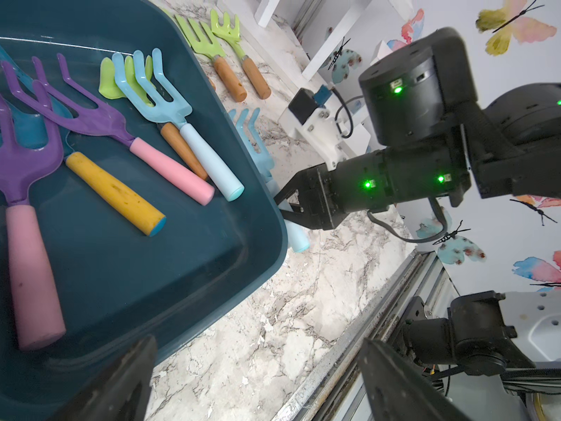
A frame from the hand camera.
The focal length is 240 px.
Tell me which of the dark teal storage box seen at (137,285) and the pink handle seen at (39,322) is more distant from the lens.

I think the dark teal storage box.

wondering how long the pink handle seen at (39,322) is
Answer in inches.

About 4.1 inches.

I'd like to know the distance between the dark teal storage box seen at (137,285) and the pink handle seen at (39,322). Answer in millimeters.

Close to 72 millimeters.

